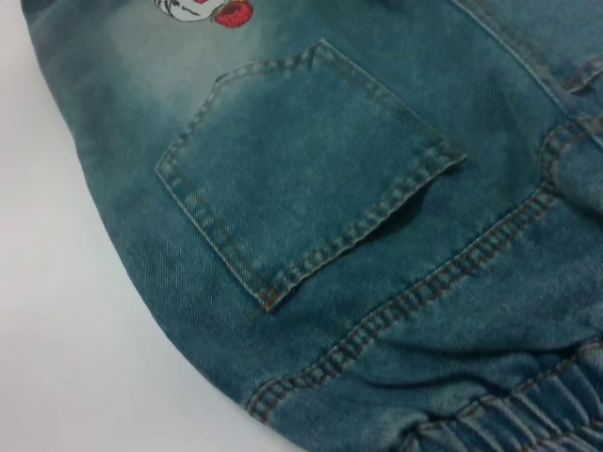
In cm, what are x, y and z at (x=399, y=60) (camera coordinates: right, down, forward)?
(5.1, -9.3, 31.9)

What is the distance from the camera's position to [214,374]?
242 millimetres

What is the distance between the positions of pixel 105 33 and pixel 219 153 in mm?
155

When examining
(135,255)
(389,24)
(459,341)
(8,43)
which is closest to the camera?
(459,341)

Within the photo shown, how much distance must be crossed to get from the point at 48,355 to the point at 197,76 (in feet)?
0.59

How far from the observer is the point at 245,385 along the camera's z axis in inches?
9.29

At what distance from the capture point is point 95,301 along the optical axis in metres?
0.27

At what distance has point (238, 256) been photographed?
0.885ft

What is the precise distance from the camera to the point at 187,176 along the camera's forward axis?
0.995ft

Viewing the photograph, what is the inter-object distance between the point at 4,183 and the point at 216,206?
0.448ft

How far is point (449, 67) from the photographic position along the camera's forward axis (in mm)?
304

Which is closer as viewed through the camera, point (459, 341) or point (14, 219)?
point (459, 341)

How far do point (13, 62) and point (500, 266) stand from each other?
0.35 m

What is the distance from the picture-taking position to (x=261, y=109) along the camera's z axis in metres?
0.32

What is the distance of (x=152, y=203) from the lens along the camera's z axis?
0.978 ft

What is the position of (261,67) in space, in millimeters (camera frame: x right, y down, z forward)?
(-27, -95, 341)

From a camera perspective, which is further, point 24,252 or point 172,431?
point 24,252

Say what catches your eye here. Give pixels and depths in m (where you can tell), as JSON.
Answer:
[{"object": "back pocket", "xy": [301, 159], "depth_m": 0.294}, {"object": "elastic band", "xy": [527, 414]}]
